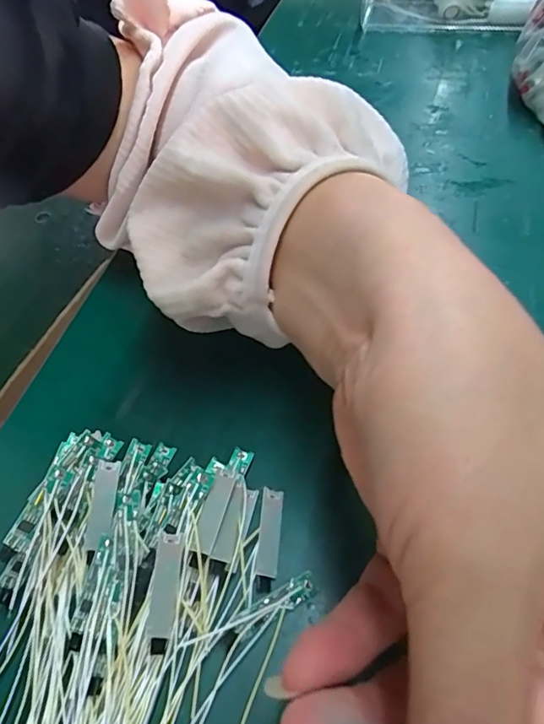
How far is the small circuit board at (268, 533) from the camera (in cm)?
19.0
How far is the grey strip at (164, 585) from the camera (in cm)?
17.0
